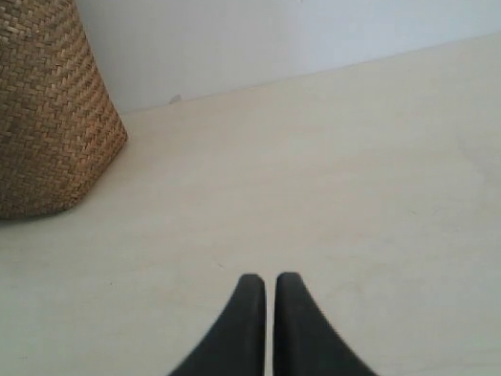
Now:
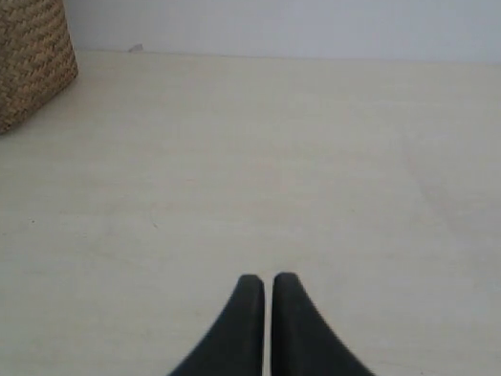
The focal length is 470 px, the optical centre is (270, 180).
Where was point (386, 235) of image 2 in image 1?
[449, 231]
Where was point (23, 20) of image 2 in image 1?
[68, 102]
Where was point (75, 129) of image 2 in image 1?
[132, 189]
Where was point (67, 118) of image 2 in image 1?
[124, 179]
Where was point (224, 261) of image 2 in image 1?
hidden
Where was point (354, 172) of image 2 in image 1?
[404, 173]
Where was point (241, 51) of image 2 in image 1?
[272, 78]
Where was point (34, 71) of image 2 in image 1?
[88, 144]
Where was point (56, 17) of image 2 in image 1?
[97, 91]
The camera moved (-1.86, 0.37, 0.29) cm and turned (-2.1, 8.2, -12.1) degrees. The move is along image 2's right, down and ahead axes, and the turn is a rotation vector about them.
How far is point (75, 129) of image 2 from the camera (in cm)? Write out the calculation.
Same point in image 1: (132, 189)
Lens distortion: small
Without the rotation = (132, 189) rotated by (2.1, -8.2, 12.1) degrees = (59, 134)
Parallax in x = 59 − 75 = -16 px
Pixels from centre = 59 − 270 = -211 px
Depth = (focal length × move right − pixels from centre × move ahead) / parallax = (470 × (-1.86) − (-211) × 0.29) / (-16) = (-874.2 − (-61.19)) / (-16) = -813.01 / (-16) = 50.8 cm
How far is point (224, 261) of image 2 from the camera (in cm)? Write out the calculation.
Same point in image 1: hidden, so can't triangulate
Estimated depth ≈ 35.3 cm
